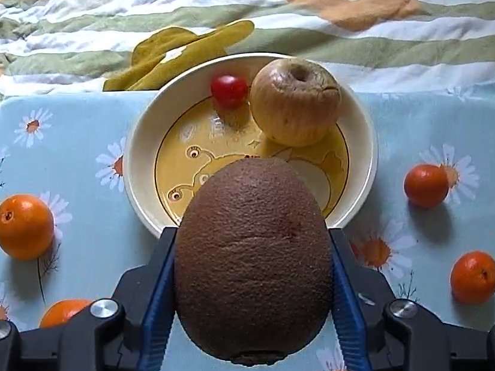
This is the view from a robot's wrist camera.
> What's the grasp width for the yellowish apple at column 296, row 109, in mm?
69 millimetres
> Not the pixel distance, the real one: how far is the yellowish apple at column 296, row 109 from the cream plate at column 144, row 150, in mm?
133 millimetres
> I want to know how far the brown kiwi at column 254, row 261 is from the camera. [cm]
9.1 centimetres
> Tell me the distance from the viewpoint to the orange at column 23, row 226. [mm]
252 millimetres
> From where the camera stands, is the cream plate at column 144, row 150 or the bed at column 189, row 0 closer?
The cream plate
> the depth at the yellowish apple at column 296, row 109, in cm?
26.0 centimetres
